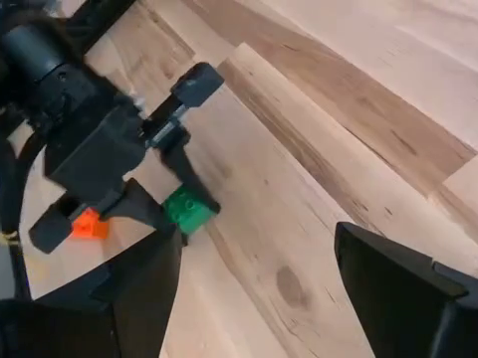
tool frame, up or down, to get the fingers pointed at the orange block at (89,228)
down
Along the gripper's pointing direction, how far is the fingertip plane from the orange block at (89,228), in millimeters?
197 millimeters
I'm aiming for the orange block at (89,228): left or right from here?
left
